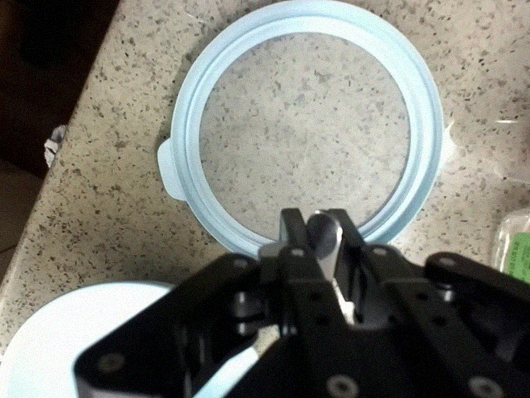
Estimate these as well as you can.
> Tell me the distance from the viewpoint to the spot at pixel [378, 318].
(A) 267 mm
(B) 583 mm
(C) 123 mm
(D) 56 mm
C
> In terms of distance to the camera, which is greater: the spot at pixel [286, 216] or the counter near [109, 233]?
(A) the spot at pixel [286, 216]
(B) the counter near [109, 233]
B
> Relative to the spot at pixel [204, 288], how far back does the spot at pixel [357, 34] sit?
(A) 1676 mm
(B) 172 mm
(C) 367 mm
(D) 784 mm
B
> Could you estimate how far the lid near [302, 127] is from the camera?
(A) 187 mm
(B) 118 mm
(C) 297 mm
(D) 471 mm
C
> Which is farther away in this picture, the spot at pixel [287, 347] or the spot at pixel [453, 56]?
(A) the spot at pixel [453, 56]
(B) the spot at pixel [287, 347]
A
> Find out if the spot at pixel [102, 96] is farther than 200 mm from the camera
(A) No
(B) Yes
B
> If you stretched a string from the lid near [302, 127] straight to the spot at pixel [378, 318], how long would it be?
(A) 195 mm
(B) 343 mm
A
